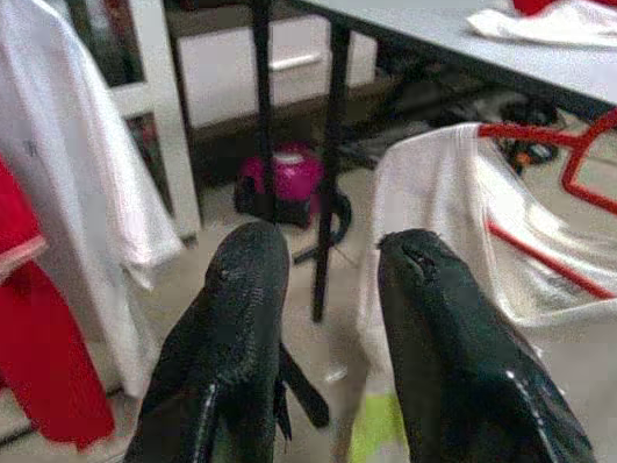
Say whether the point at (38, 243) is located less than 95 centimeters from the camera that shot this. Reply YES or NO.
YES
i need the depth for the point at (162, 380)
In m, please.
The point at (162, 380) sits about 0.066 meters away.
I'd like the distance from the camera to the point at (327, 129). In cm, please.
82.5 centimeters.
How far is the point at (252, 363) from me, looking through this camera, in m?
Roughly 0.066 meters.
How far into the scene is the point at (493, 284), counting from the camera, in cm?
I'd estimate 37.0 centimeters.
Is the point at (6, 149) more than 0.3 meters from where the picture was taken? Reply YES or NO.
YES
